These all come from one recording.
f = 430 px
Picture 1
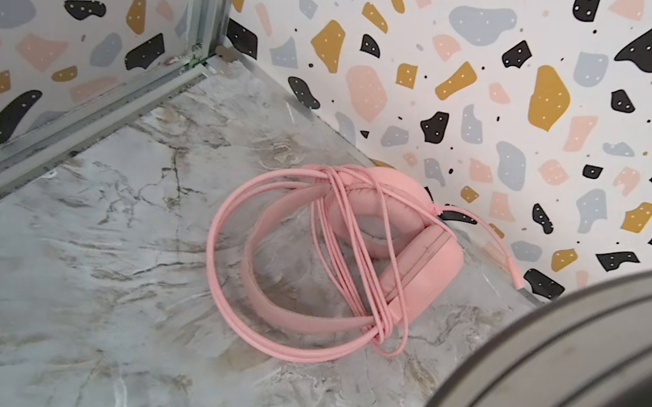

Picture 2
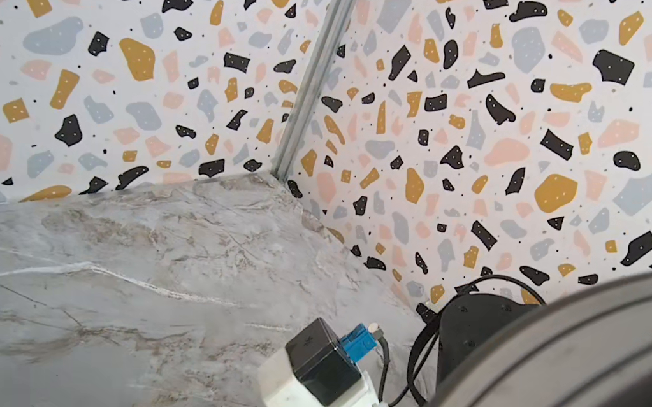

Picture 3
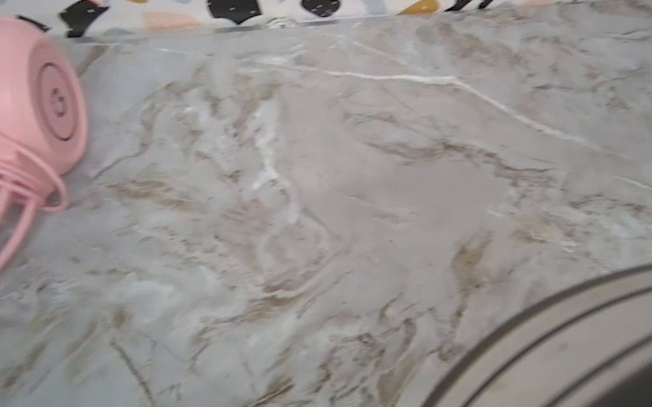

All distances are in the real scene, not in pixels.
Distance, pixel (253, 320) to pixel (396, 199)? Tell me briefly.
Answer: I'd say 6.3 in.
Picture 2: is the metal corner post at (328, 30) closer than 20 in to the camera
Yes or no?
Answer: no
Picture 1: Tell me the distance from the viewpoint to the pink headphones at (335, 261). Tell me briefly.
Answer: Somewhere near 17.3 in.
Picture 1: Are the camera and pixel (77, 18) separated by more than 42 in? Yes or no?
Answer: no
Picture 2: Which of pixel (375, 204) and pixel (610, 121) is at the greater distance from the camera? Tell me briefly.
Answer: Pixel (375, 204) sits farther back.
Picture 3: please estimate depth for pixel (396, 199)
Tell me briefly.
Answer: Around 15.3 in.
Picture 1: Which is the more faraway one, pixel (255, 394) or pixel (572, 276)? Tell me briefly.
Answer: Pixel (572, 276) sits farther back.
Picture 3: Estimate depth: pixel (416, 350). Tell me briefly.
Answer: Close to 12.1 in.
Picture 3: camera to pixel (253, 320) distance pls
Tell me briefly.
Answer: Somewhere near 12.6 in.
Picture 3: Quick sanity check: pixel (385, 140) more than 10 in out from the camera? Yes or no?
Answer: yes
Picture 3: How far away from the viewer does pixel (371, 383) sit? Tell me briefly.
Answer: Somewhere near 11.5 in.
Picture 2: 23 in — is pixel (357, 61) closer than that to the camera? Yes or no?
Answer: no
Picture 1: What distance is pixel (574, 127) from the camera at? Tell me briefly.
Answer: 17.0 in, roughly.
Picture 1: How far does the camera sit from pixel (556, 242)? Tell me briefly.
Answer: 20.0 in, roughly.
